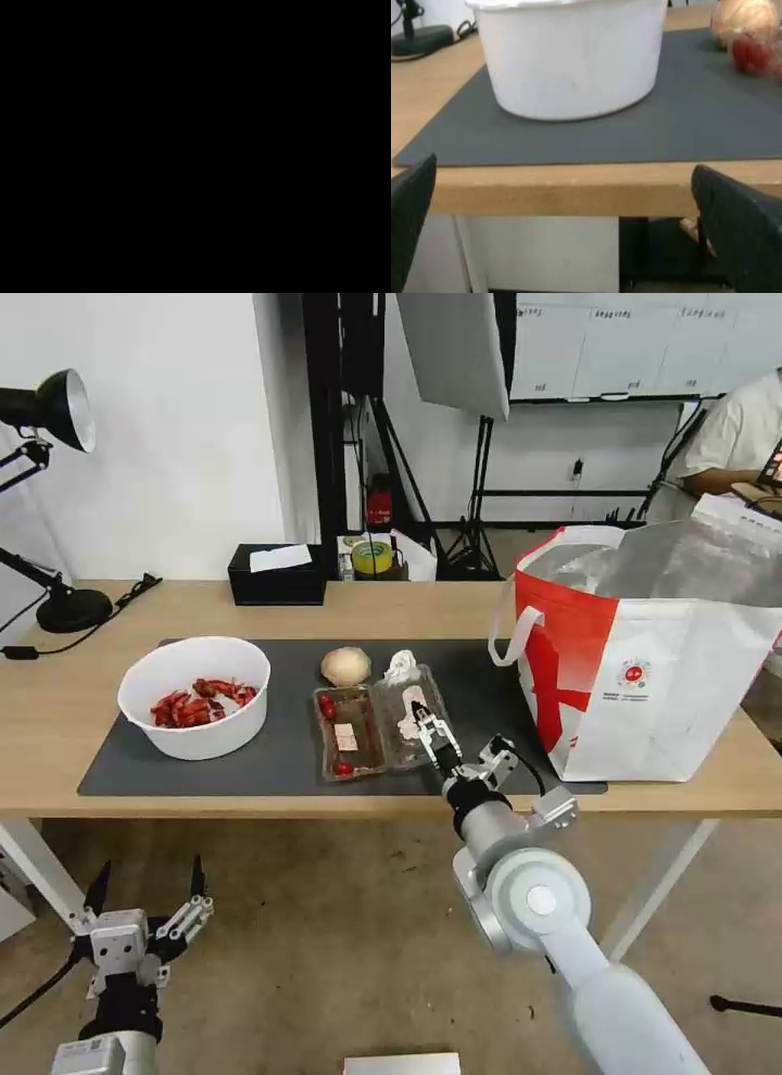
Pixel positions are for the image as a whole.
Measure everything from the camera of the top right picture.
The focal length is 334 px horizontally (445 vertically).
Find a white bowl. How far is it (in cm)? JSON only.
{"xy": [575, 49], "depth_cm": 29.7}
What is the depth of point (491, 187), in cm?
27.6
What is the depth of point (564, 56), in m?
0.301
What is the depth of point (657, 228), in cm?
136.5
